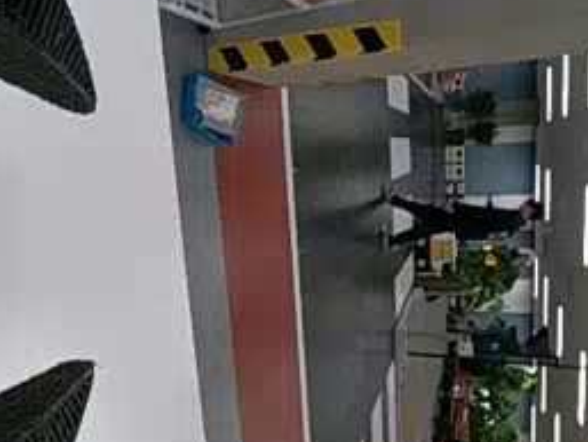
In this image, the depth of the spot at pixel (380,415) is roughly 18 ft.
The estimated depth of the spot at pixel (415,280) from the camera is 28 ft.
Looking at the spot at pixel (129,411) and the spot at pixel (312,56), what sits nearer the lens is the spot at pixel (129,411).
